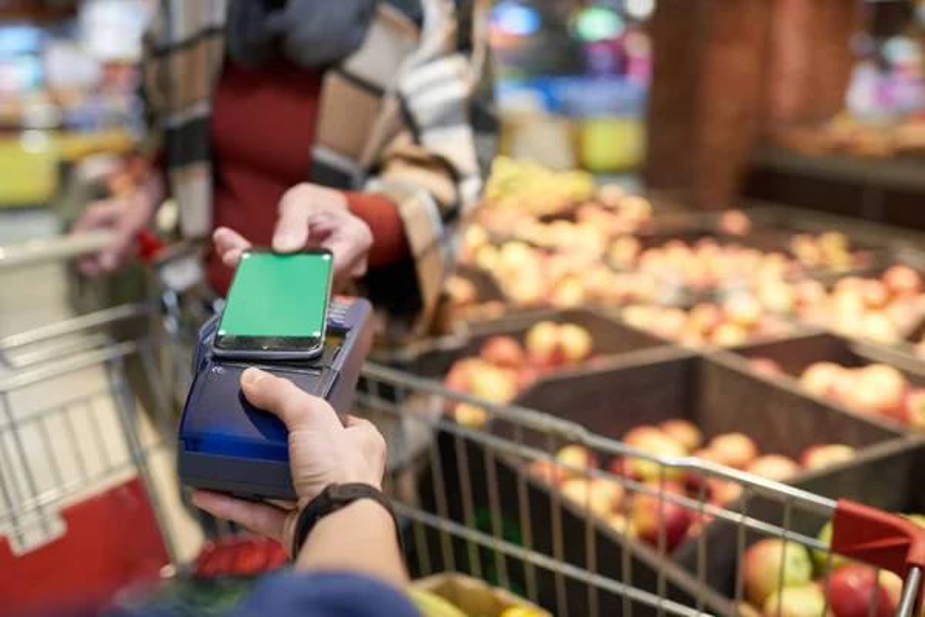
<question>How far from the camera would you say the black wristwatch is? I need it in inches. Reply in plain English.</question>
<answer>The camera is 31.6 inches from the black wristwatch.</answer>
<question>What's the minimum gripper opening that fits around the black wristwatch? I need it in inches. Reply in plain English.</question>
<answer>I'd put it at 2.3 inches.</answer>
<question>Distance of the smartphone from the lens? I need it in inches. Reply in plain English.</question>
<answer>37.6 inches, roughly.</answer>
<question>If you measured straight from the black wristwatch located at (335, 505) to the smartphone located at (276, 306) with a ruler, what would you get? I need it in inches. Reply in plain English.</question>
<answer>Somewhere around 8.1 inches.</answer>
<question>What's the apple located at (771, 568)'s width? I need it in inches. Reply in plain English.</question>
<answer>About 3.0 inches, judging by the image.</answer>
